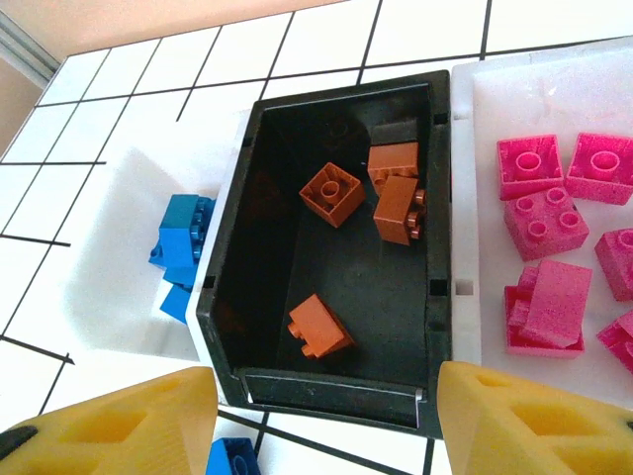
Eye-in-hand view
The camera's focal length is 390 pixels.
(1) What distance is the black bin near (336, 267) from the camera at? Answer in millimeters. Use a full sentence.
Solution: From the lens, the black bin near (336, 267) is about 264 mm away.
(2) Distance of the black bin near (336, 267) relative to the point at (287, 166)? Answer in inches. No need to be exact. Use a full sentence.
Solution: The black bin near (336, 267) lies at a distance from the point at (287, 166) of about 3 in.
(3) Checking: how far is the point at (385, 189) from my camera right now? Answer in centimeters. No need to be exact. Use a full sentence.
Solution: The point at (385, 189) sits 24 cm from the camera.
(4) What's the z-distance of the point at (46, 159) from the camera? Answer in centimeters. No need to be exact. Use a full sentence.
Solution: Seen from the camera, the point at (46, 159) lies at a depth of 49 cm.
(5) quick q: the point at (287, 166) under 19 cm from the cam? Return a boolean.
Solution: false
